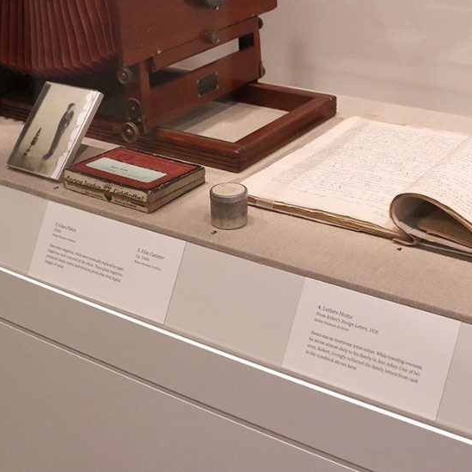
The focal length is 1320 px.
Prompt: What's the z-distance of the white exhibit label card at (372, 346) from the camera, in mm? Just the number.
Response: 1262

